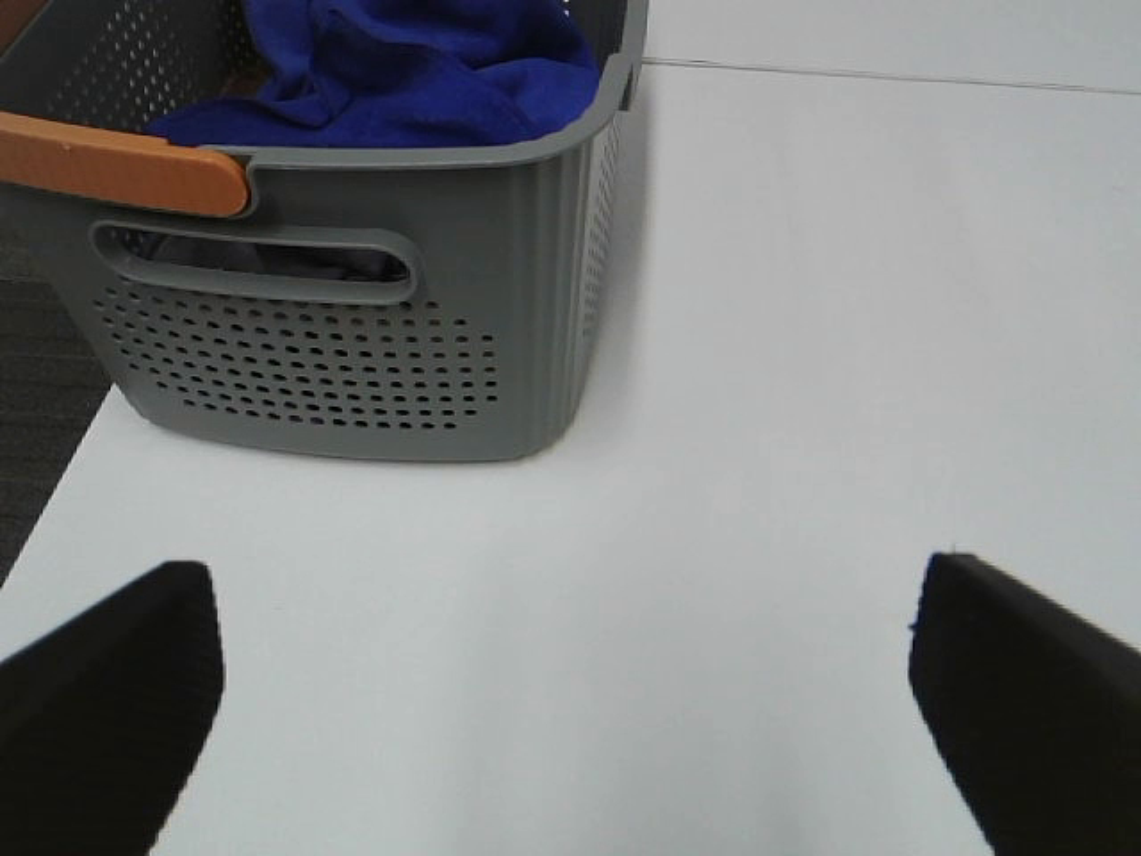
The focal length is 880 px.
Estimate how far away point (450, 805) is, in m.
0.338
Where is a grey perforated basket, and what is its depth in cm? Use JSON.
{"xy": [359, 341], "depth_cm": 35.9}
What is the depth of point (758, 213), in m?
0.572
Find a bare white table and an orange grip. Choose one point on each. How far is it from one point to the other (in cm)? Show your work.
Bare white table: pixel (803, 321), depth ≈ 50.9 cm
Orange grip: pixel (116, 170), depth ≈ 28.9 cm
Offset in the image plane ≈ 28.5 cm
Depth offset = 50.9 - 28.9 = 22.0 cm
Straight-line distance = √(offset in the image plane² + depth offset²) = √(28.5² + 22.0²) = 36.0 cm
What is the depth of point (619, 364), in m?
0.484
